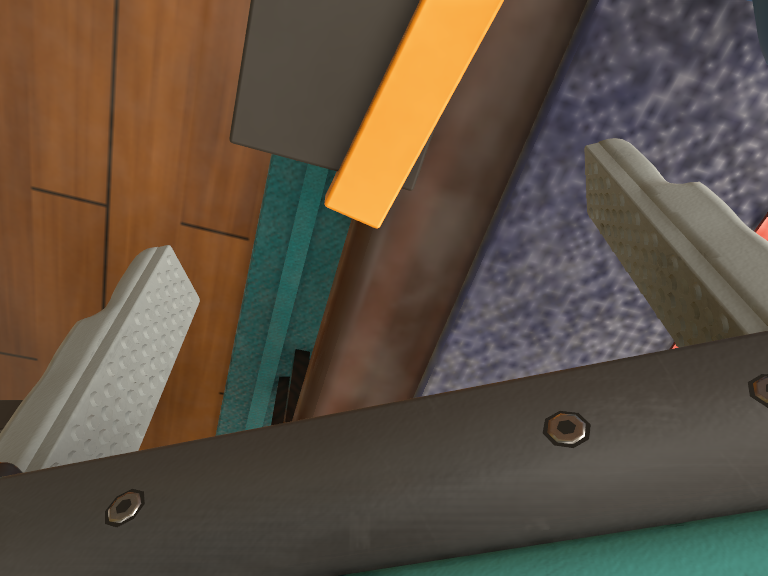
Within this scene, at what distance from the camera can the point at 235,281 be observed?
1.217 meters

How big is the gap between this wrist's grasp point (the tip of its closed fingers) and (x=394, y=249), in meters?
0.197

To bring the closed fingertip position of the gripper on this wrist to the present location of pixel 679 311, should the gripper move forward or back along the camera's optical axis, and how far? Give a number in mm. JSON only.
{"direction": "back", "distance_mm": 52}

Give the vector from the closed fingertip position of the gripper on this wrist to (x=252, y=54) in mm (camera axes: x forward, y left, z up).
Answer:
(86, 54, 83)

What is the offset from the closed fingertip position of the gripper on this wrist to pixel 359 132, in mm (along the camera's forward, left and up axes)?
(100, 9, 54)

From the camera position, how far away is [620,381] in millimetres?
62

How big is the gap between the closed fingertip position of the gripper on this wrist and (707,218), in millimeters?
79

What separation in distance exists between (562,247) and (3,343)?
53.75 inches

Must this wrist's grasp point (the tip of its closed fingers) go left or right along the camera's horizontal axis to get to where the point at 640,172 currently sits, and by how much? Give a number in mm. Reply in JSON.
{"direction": "right", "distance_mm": 57}

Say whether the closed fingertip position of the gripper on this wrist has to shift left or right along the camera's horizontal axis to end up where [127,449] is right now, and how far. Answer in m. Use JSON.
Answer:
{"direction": "left", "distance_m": 0.051}

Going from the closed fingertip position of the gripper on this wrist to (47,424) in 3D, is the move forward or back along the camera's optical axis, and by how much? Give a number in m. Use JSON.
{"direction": "back", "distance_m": 0.051}

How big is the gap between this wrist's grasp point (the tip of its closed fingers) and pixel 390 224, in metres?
0.189

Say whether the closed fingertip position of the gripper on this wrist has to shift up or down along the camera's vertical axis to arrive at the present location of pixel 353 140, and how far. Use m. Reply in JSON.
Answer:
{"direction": "up", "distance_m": 0.052}

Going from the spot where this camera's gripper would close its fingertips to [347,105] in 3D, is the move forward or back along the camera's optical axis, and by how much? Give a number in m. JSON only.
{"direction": "forward", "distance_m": 0.099}

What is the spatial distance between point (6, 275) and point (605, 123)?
127.7 centimetres

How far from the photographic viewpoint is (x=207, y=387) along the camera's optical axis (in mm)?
1377

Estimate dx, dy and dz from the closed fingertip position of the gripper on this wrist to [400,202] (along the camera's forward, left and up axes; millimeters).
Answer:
(179, -12, 34)

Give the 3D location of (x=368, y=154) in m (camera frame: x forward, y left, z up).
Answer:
(0.257, 0.007, 0.061)

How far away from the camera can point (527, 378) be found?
66mm

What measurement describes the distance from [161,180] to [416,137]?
95.6cm
